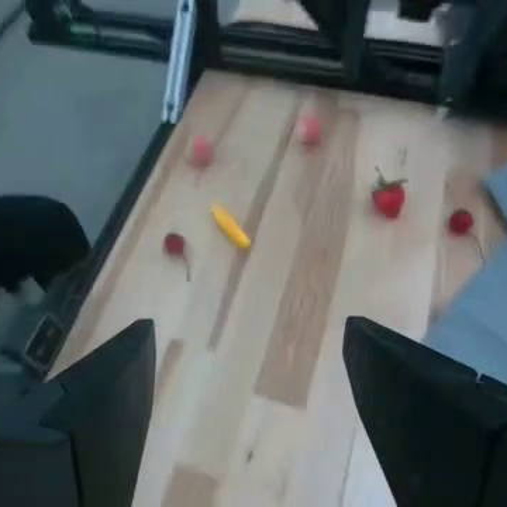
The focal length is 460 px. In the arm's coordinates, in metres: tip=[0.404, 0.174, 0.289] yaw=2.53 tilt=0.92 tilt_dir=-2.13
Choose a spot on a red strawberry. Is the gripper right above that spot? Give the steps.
Red strawberry: at (389, 195)
Spot straight below the gripper: (244, 477)
Gap right in the image ≈ 0.158 m
Gap up in the image ≈ 0.259 m
Image right, in the arm's axes = (cos(yaw), sin(yaw)) = (cos(2.53), sin(2.53)) = (-0.819, 0.574)
Image up, in the arm's axes = (-sin(yaw), cos(yaw)) = (-0.574, -0.819)
Move = gap right × image right + gap up × image up = 0.158 × (-0.819, 0.574) + 0.259 × (-0.574, -0.819) = (-0.278, -0.121) m
Goal = tip + move = (0.404, 0.174) + (-0.278, -0.121) = (0.126, 0.053) m
Distance to move = √((-0.278)² + (-0.121)²) = 0.303 m
Lined up (within 0.02 m)? 0.303 ≥ 0.02, so no
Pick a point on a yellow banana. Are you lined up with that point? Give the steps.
Yellow banana: at (226, 220)
Spot straight below the gripper: (244, 477)
Gap right in the image ≈ -0.010 m
Gap up in the image ≈ 0.244 m
Image right, in the arm's axes = (cos(yaw), sin(yaw)) = (cos(2.53), sin(2.53)) = (-0.819, 0.574)
Image up, in the arm's axes = (-sin(yaw), cos(yaw)) = (-0.574, -0.819)
Move = gap right × image right + gap up × image up = -0.010 × (-0.819, 0.574) + 0.244 × (-0.574, -0.819) = (-0.132, -0.206) m
Goal = tip + move = (0.404, 0.174) + (-0.132, -0.206) = (0.272, -0.032) m
Distance to move = √((-0.132)² + (-0.206)²) = 0.245 m
Lined up (within 0.02 m)? 0.245 ≥ 0.02, so no
